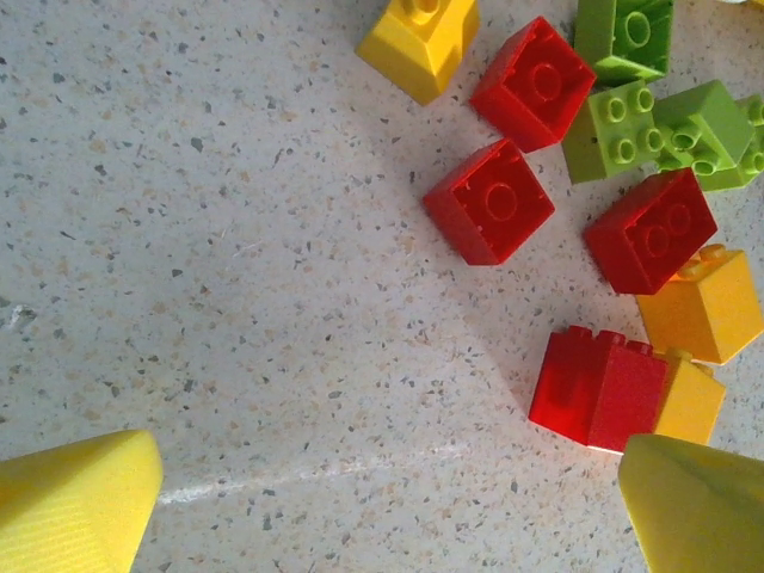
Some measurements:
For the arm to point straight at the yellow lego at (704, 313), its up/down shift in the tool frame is 0.022 m down.
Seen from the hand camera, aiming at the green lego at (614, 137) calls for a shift up.
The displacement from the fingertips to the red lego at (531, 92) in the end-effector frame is 0.049 m to the right, 0.060 m up and 0.108 m forward.
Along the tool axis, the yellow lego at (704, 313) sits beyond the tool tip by 0.096 m.
